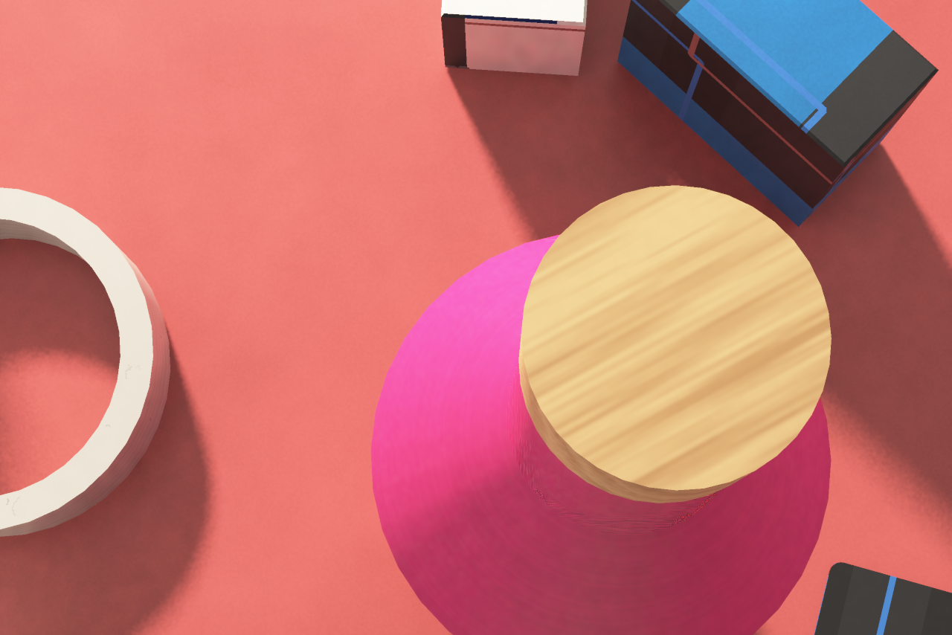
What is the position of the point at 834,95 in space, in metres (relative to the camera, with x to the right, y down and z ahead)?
(0.089, -0.055, 0.412)

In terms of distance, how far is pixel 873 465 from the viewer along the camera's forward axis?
458 millimetres

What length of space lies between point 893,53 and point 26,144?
243 mm

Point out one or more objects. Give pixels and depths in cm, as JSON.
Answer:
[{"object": "bottle", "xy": [626, 408], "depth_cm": 15.9}]

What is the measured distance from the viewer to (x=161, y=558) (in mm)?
456

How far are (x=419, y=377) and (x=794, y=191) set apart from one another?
0.217 metres

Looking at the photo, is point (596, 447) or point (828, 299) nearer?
point (596, 447)

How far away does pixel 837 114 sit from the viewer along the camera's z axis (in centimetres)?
41.1

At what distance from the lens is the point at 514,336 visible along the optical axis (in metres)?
0.233

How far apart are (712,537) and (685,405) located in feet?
0.247

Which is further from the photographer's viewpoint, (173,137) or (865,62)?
(173,137)

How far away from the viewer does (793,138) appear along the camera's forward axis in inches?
16.53

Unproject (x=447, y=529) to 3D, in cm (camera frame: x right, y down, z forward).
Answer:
(-0.4, 3.2, 24.9)

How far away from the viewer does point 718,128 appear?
458 mm

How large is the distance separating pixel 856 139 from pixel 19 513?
0.236m

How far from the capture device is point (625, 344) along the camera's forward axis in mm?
160

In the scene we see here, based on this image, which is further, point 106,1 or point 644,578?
point 106,1

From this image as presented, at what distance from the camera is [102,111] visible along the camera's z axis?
479 mm
